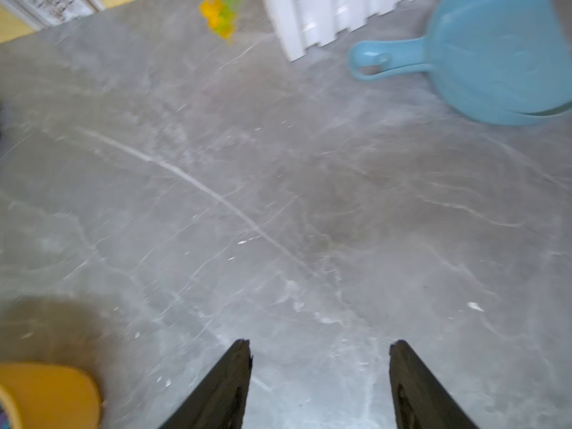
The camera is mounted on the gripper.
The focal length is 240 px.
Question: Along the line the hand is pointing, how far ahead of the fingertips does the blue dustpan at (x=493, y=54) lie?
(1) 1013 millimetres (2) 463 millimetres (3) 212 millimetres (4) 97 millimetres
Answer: 3

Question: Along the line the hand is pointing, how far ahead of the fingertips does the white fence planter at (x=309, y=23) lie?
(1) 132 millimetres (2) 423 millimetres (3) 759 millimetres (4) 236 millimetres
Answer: 4

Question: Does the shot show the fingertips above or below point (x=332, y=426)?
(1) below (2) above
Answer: 2

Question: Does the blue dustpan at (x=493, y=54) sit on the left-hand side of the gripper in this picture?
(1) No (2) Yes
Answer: 1

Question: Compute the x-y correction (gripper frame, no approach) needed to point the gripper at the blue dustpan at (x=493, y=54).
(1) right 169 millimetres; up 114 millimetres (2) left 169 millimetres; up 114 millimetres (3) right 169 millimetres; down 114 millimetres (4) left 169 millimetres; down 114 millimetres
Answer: 1

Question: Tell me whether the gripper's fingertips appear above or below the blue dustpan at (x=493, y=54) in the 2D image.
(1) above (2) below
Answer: 2

